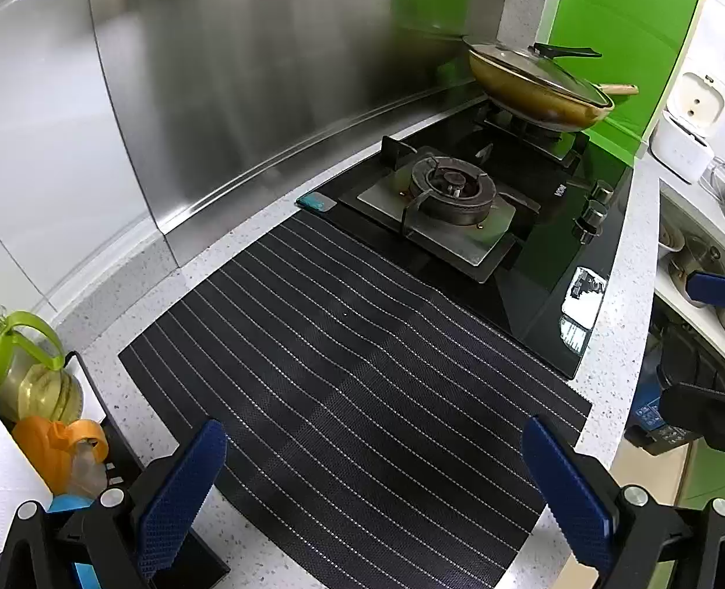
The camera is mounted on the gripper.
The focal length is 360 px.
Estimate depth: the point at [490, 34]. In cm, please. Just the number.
67.2
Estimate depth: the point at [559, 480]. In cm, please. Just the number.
7.7
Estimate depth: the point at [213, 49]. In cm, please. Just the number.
28.5
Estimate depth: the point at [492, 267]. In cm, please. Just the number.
41.8
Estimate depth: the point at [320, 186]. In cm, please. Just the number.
50.2
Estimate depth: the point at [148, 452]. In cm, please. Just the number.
27.3
